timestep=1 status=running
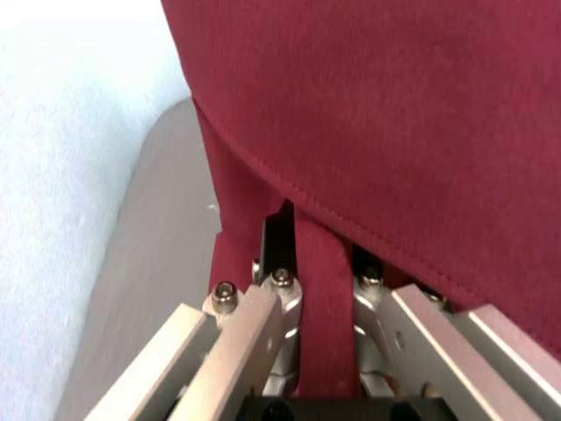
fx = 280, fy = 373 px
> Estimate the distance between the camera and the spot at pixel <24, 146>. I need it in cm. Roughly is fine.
49
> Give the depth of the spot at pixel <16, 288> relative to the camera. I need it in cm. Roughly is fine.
46
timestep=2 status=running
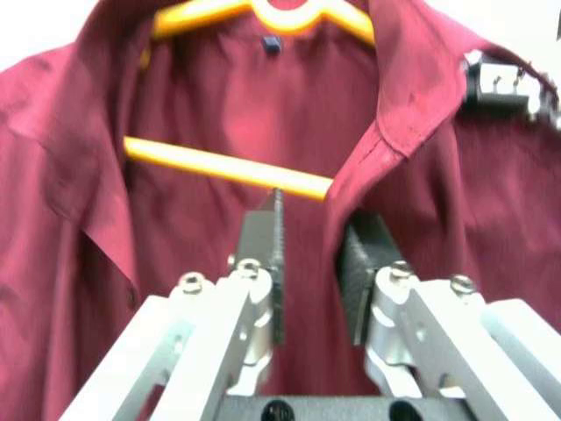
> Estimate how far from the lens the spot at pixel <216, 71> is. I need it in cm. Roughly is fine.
21
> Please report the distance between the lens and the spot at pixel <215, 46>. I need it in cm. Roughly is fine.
21
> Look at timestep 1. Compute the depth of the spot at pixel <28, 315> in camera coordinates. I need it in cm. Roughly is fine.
47
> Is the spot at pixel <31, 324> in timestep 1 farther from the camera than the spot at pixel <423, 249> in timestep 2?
Yes
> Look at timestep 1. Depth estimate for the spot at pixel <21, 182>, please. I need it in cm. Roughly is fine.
48
